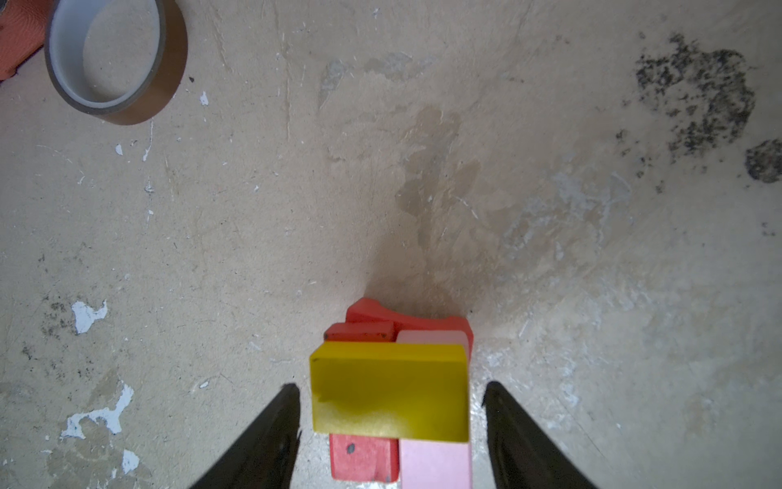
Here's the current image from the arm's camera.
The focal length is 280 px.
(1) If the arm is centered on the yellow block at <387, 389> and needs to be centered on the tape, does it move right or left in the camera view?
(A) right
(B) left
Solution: (B) left
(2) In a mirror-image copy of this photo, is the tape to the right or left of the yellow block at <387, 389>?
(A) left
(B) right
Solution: (B) right
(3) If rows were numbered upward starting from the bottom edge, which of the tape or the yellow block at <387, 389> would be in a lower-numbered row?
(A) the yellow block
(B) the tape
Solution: (A) the yellow block
